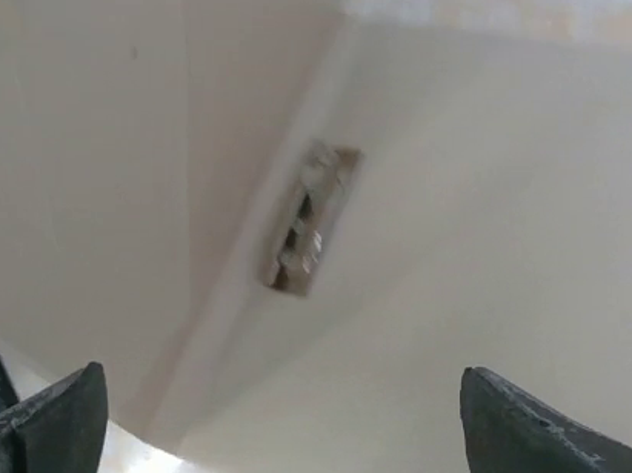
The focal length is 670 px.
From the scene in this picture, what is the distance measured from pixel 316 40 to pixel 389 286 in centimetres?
16.9

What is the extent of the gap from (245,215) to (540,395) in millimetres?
191

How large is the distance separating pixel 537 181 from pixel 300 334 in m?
0.155

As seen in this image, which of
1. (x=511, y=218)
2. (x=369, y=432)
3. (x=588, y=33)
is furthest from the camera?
(x=588, y=33)

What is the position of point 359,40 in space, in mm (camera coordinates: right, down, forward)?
(28, -128, 450)

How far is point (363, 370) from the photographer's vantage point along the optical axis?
1.126ft

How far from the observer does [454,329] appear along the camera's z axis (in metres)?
0.342

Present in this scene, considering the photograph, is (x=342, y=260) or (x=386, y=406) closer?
(x=386, y=406)

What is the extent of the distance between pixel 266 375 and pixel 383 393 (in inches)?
2.53

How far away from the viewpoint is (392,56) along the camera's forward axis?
0.437 metres

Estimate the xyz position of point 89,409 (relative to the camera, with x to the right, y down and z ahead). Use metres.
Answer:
(-0.046, 0.035, 0.132)

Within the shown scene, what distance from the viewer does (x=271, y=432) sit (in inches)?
13.35

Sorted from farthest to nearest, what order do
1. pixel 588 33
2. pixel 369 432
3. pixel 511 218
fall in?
pixel 588 33, pixel 511 218, pixel 369 432

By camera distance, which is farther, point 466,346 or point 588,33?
point 588,33

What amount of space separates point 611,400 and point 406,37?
0.843 feet

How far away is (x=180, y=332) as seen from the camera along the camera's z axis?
0.359m

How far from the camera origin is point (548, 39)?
415 mm

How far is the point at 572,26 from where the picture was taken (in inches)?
16.32

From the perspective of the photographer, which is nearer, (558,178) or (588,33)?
(558,178)

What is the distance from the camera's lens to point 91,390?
135 mm

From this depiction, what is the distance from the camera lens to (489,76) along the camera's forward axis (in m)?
0.413

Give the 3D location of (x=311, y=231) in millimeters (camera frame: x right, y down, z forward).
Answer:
(-3, -3, 390)

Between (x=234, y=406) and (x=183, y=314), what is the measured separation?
5.7 cm
